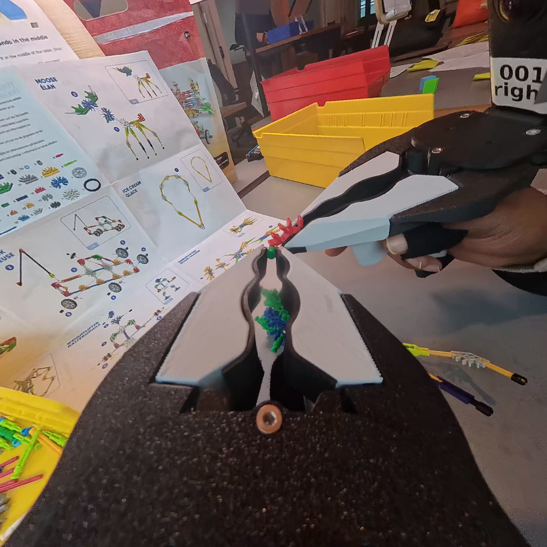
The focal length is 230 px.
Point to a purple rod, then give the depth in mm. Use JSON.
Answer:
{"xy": [461, 395], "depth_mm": 141}

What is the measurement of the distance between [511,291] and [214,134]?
0.565 m

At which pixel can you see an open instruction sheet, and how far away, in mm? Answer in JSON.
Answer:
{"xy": [97, 213], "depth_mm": 323}

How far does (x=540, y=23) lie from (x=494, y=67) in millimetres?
31

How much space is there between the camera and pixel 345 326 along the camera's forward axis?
81 millimetres

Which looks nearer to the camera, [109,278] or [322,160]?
[109,278]

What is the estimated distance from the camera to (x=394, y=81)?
76.5 centimetres

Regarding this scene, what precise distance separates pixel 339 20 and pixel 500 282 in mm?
5468

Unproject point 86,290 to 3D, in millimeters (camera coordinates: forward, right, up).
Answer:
(335, -272, -25)

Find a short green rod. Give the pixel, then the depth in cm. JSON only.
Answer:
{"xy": [271, 253], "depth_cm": 14.0}

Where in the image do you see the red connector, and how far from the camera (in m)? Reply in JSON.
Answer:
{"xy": [285, 233], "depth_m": 0.153}

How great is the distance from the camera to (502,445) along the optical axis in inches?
6.05

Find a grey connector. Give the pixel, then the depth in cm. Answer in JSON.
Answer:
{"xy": [470, 361], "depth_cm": 17.4}

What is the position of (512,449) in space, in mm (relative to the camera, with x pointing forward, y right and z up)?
(151, 157, -116)

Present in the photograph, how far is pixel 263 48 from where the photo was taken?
2267mm

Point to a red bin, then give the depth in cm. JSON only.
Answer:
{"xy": [325, 80], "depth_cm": 55.6}

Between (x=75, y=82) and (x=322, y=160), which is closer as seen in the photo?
(x=75, y=82)

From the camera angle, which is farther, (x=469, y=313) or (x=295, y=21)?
(x=295, y=21)

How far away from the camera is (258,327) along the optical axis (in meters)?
0.266

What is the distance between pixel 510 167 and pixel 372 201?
70 mm

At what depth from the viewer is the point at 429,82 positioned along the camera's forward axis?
0.542 meters

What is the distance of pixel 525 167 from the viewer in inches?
4.72

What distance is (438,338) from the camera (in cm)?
21.2
